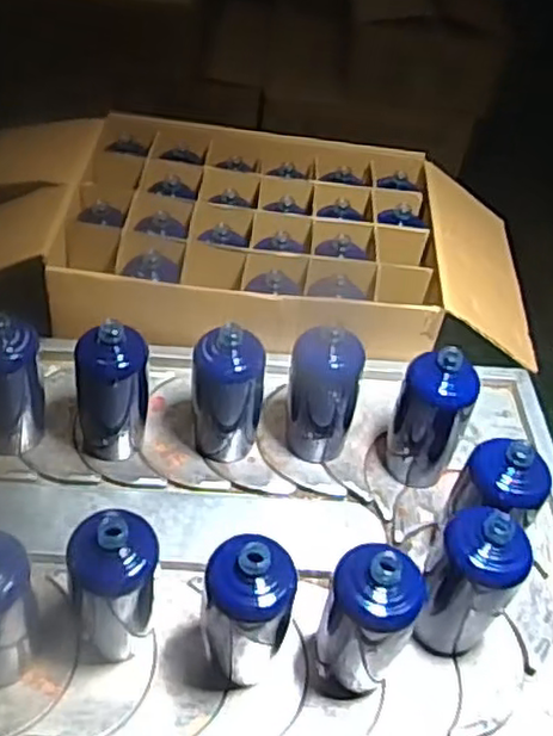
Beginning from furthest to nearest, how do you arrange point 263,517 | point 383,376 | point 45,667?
point 383,376 → point 263,517 → point 45,667

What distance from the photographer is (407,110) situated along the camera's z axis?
74.57 inches

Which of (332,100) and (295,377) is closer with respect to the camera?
(295,377)

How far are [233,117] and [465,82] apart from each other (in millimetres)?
567

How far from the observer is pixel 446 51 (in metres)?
1.839

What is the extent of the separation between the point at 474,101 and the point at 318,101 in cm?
38.0

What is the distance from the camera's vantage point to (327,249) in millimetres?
1124

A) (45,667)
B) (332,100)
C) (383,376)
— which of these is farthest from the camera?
(332,100)

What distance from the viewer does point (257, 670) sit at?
2.609 ft

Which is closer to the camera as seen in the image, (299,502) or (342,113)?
(299,502)

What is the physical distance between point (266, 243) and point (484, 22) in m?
1.064

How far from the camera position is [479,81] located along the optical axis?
1.871m

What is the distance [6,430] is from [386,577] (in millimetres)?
482

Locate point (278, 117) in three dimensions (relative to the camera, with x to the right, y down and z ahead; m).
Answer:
(0.004, -0.627, 1.898)

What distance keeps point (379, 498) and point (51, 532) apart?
1.258 feet

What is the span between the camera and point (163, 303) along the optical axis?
3.449 ft

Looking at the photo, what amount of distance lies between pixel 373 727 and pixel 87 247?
714mm

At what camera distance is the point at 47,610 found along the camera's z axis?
2.510 ft

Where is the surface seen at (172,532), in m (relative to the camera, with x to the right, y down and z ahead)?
(-0.119, 0.182, 0.885)

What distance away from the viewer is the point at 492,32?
72.37 inches

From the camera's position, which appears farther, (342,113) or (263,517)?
(342,113)

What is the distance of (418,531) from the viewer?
3.073 ft

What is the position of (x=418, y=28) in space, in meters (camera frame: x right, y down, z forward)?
(0.333, -0.809, 1.814)
